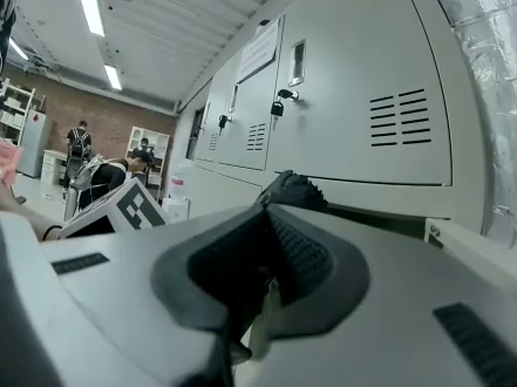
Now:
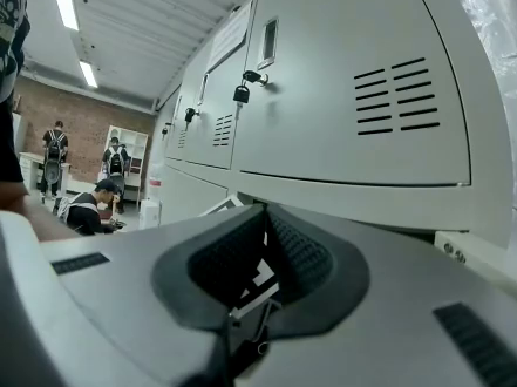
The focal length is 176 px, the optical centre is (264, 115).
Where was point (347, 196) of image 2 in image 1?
[362, 191]
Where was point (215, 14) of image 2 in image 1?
[236, 21]
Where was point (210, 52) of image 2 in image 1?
[238, 63]
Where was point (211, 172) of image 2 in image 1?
[245, 173]
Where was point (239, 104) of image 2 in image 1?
[276, 117]
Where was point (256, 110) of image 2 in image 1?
[288, 122]
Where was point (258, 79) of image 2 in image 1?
[290, 95]
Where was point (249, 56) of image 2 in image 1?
[279, 73]
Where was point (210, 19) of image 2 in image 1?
[231, 26]
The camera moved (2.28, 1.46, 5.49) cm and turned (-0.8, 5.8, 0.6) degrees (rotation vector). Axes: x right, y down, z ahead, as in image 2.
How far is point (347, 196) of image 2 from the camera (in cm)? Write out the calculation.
Same point in image 1: (362, 191)
Lens distortion: too large to triangulate
Estimated depth ≈ 13.6 cm
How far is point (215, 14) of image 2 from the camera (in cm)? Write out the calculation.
Same point in image 1: (236, 21)
Lens distortion: too large to triangulate
Estimated depth ≈ 171.2 cm
